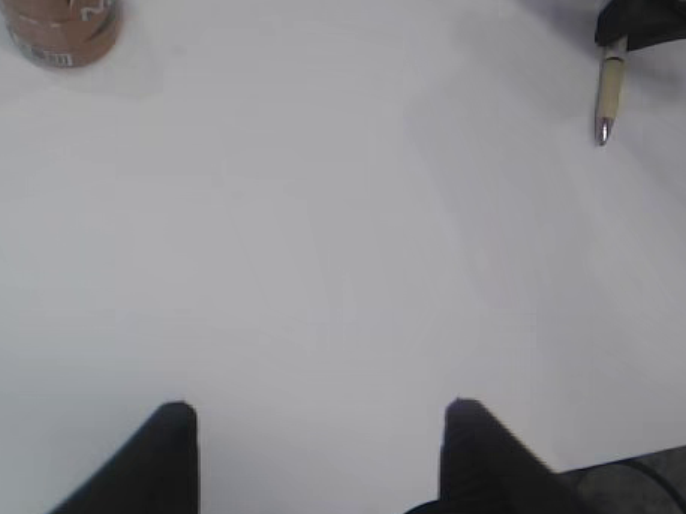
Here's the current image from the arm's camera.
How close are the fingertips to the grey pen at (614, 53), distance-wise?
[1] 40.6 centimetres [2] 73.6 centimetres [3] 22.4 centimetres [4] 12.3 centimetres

1

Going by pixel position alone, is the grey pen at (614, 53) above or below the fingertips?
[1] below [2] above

2

